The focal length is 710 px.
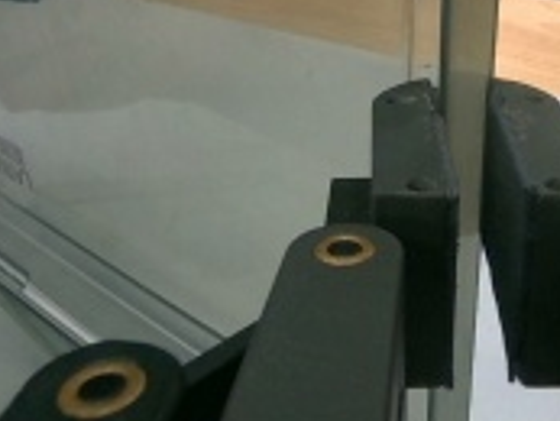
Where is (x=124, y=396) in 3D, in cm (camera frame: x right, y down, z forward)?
(-1.2, 1.5, 6.1)

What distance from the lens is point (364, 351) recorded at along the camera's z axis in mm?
57

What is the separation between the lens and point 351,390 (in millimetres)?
54

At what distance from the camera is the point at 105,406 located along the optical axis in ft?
0.197

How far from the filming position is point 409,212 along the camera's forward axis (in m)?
0.075

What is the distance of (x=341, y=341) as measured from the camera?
0.059 metres

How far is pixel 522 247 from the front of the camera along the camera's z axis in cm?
7.6

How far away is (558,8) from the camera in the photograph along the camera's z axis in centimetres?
34.7

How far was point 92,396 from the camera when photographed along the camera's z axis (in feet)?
0.204

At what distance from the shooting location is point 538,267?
75mm

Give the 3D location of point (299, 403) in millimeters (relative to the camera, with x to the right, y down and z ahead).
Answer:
(2, 14, 53)

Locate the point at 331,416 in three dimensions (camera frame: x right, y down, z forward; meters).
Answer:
(0.004, 0.015, 0.051)
